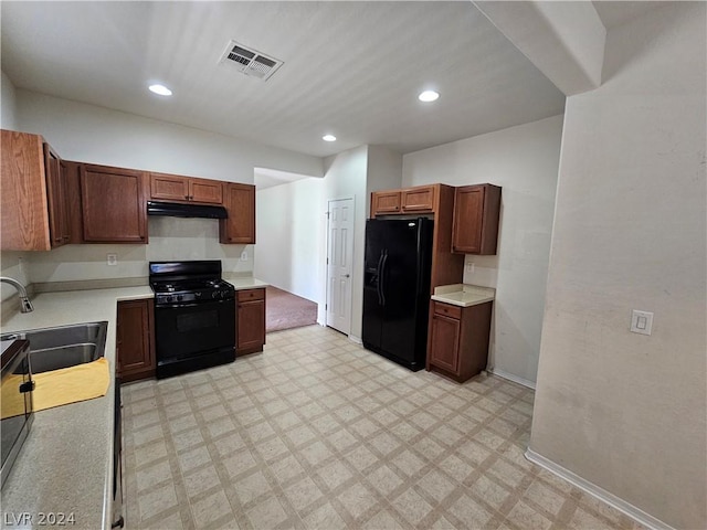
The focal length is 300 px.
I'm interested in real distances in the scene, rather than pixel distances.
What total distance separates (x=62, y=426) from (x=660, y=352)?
2.70 metres

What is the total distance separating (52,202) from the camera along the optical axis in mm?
2213

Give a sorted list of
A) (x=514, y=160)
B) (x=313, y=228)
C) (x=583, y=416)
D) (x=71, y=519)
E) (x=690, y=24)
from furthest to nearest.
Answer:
(x=313, y=228) → (x=514, y=160) → (x=583, y=416) → (x=690, y=24) → (x=71, y=519)

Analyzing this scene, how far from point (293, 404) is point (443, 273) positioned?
208cm

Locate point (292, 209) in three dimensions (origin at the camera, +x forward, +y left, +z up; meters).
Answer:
(6.81, 1.38, 1.26)

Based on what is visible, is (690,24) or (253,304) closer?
(690,24)

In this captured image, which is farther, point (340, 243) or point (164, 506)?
point (340, 243)

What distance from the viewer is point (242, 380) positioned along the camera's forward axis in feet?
10.2

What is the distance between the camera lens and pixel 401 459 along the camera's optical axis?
2.10 metres

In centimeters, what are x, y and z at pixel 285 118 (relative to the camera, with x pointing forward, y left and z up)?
(314, 71, 152)

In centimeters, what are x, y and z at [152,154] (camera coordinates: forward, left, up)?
(336, 223, 123)

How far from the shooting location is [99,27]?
1806 mm

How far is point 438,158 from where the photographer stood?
391 cm

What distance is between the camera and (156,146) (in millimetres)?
3369

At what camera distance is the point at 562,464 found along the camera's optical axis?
6.56 feet

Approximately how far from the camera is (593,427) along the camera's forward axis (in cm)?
187

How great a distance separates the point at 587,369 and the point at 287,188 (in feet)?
20.6

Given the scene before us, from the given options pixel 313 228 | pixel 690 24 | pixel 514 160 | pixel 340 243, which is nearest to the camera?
pixel 690 24

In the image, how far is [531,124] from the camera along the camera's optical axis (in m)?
3.04

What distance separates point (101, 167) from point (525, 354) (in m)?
4.66

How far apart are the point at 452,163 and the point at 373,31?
2.29m

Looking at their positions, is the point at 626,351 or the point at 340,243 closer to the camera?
the point at 626,351

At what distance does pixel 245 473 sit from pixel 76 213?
279 cm
